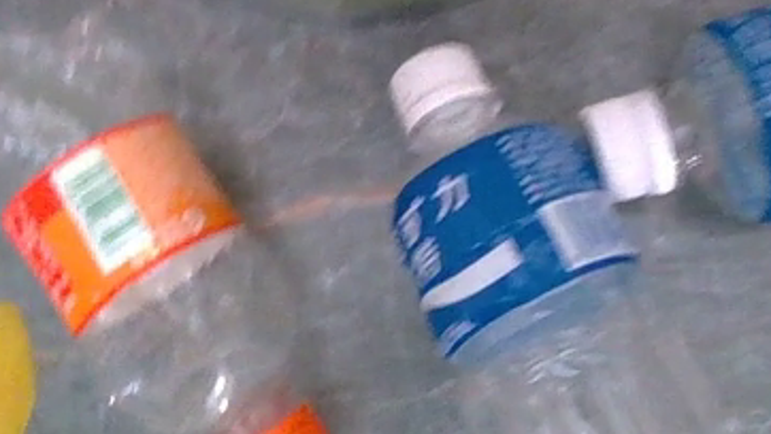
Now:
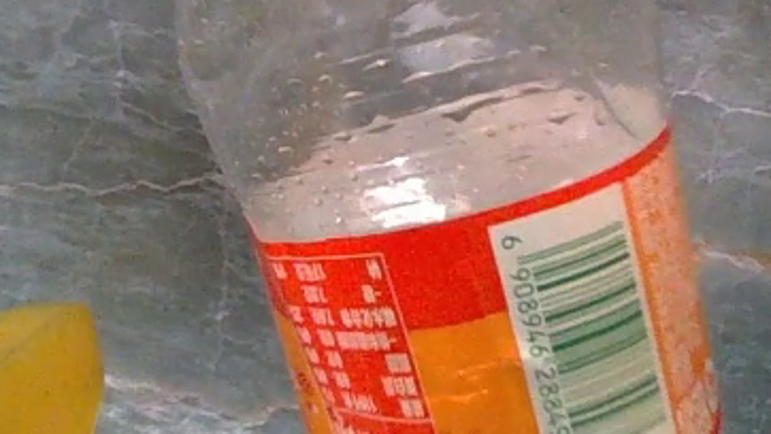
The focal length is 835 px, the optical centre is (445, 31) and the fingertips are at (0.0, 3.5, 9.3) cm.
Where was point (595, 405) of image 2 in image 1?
[111, 232]
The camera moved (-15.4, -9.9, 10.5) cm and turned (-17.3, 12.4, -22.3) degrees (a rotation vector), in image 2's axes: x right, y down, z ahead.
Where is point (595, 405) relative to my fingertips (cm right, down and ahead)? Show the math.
In image 1: (111, 232)
Lens distortion: small
Corrected for the turn = (111, 232) rotated by (17.3, -12.4, 22.3) degrees = (-127, -206)
Disparity in x = -127 - 595 = -722 px
Pixels from centre = -127 - 445 = -572 px
Depth = (focal length × move right - pixels from centre × move ahead) / disparity = (835 × (-15.4) - (-572) × 10.5) / (-722) = (-12859 - (-6006)) / (-722) = -6853 / (-722) = 9.5 cm
Right of the camera = (x - centre x) × depth / focal length = (595 - 445) × 9.5 / 835 = 1.7 cm
Down from the camera = (y - centre y) × depth / focal length = (405 - 31) × 9.5 / 835 = 4.3 cm
Offset = (right, down, depth) - fingertips = (1.7, 4.3, 9.5) - (0.0, 3.5, 9.3) = (1.7, 0.8, 0.2) cm
Between the fingers? yes
